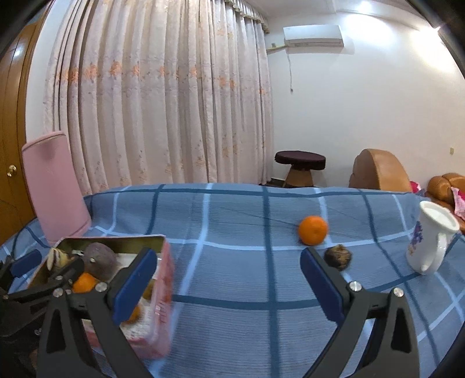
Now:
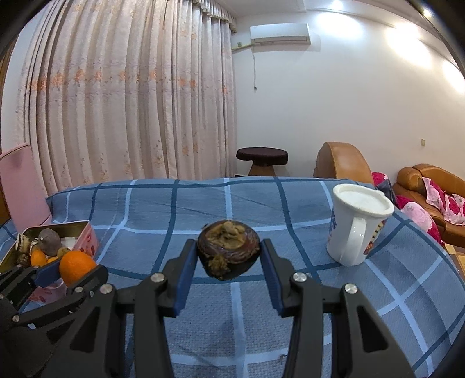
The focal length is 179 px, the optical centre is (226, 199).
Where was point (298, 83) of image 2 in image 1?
[334, 87]
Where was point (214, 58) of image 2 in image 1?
[251, 58]
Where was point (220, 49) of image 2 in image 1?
[256, 49]
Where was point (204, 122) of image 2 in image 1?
[243, 123]
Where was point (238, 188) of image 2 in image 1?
[332, 200]
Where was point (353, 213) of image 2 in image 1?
[438, 229]
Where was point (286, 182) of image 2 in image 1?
[369, 195]
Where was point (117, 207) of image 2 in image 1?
[190, 216]
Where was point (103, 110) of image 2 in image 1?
[142, 106]
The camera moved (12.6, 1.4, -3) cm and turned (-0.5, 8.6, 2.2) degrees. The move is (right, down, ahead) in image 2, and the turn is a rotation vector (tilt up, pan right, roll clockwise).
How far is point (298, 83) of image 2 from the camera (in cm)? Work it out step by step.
Same point in image 1: (334, 87)
Lens distortion: too large to triangulate
Depth by eye ≈ 184.5 cm
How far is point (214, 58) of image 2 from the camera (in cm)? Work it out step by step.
Same point in image 1: (251, 58)
Lens distortion: too large to triangulate
Depth by eye ≈ 168.6 cm
